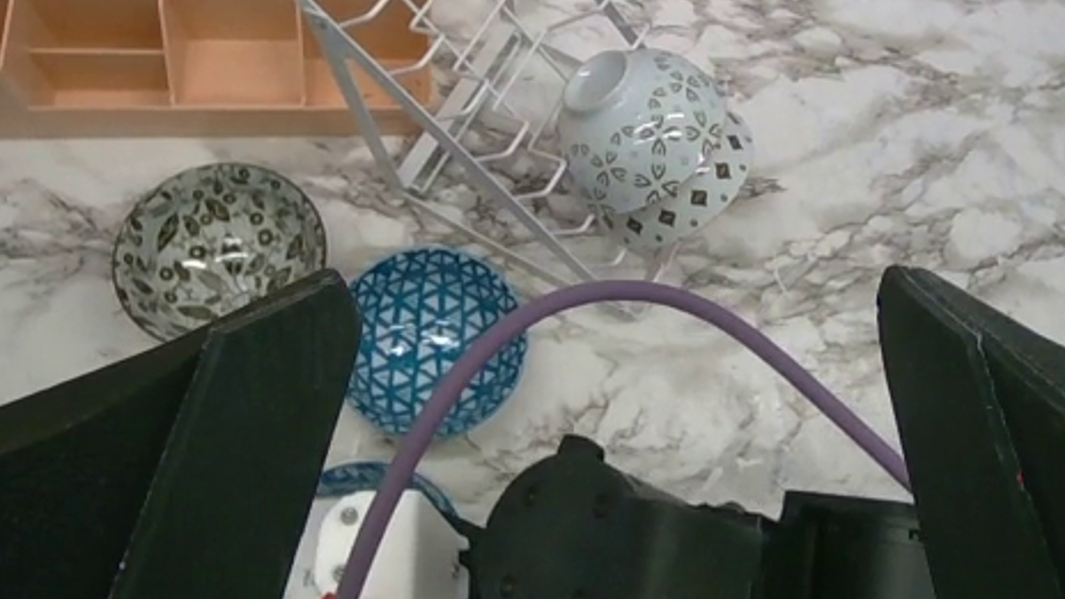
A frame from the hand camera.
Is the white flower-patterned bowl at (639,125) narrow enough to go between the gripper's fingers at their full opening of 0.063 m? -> no
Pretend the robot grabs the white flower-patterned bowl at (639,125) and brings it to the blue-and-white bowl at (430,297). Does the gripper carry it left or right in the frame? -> left
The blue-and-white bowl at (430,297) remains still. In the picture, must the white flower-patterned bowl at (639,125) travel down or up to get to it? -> down
